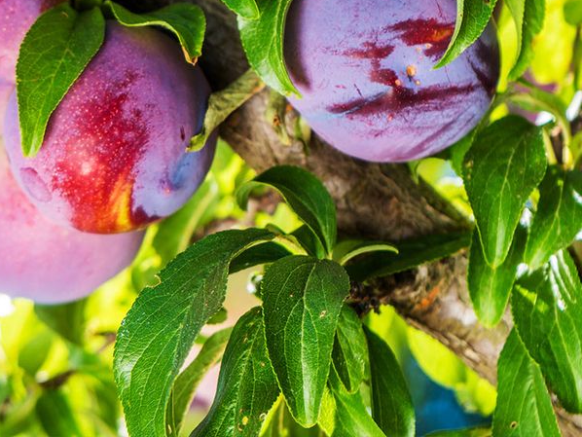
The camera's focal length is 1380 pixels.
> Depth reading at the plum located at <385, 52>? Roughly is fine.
Roughly 35 cm.
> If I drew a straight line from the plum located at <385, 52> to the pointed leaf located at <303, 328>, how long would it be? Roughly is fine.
It comes to 7 cm.
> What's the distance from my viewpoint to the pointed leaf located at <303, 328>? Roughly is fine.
32 cm or so.
